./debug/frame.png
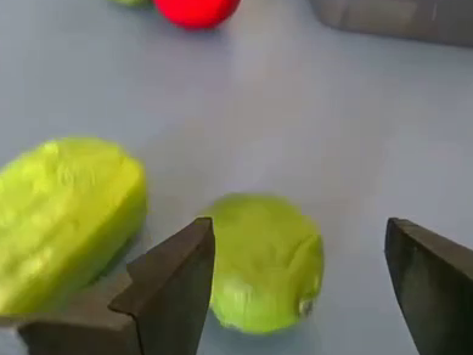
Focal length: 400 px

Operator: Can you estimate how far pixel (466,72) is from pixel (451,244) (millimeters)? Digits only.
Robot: 308
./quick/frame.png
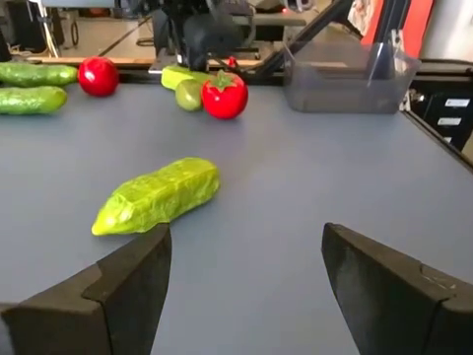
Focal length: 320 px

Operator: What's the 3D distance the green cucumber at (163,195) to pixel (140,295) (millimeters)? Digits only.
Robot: 207
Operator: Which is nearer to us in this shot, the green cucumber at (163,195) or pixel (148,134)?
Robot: green cucumber at (163,195)
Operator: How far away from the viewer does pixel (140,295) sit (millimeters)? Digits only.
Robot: 75
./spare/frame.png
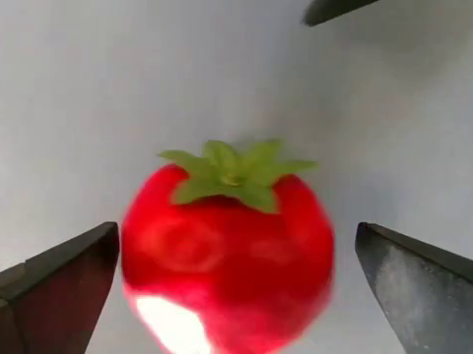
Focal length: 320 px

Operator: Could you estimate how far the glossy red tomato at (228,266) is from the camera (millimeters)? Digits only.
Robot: 88
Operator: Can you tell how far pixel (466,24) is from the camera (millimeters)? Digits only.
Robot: 135
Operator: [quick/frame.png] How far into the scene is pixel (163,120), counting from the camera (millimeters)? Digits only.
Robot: 485
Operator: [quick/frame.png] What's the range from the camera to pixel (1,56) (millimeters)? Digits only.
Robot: 1292
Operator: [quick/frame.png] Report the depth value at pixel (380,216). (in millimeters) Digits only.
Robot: 332
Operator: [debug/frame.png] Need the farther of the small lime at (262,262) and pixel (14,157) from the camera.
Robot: pixel (14,157)
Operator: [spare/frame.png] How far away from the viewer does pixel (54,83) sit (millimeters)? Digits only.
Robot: 127
